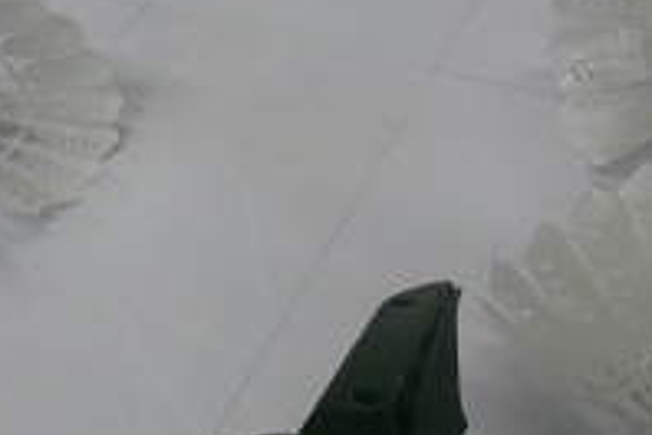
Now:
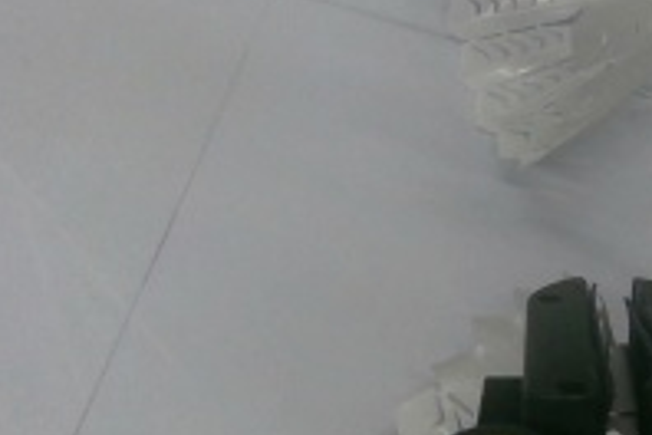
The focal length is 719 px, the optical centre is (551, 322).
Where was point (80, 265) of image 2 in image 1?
[282, 240]
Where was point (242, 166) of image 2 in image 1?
[402, 178]
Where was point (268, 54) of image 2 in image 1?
[426, 109]
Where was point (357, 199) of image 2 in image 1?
[484, 199]
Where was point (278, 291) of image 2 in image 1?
[421, 258]
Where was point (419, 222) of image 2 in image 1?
[529, 213]
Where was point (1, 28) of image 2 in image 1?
[249, 98]
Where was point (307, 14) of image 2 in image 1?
[456, 85]
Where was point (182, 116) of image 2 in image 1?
[363, 148]
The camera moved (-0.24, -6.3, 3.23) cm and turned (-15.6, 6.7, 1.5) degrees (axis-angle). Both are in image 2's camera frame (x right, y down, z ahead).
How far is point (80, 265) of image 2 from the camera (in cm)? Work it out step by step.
In image 1: (282, 240)
Lens distortion: small
Corrected for the turn = (282, 240) rotated by (15.6, -6.7, -1.5) degrees = (151, 28)
Shift in y = 28 - 265 = -237 px
Pixels from centre = 28 - 322 = -294 px
Depth = (focal length * move down - pixels from centre * move ahead) / shift = (719 * (-6.3) - (-294) * 3.23) / (-237) = (-4529.7 - (-949.62)) / (-237) = -3580.08 / (-237) = 15.1 cm
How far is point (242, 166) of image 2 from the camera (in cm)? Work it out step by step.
In image 1: (402, 178)
Lens distortion: small
Corrected for the turn = (402, 178) rotated by (15.6, -6.7, -1.5) degrees = (284, -47)
Shift in y = -47 - 166 = -213 px
Pixels from centre = -47 - 322 = -369 px
Depth = (focal length * move down - pixels from centre * move ahead) / shift = (719 * (-6.3) - (-369) * 3.23) / (-213) = (-4529.7 - (-1191.87)) / (-213) = -3337.83 / (-213) = 15.7 cm
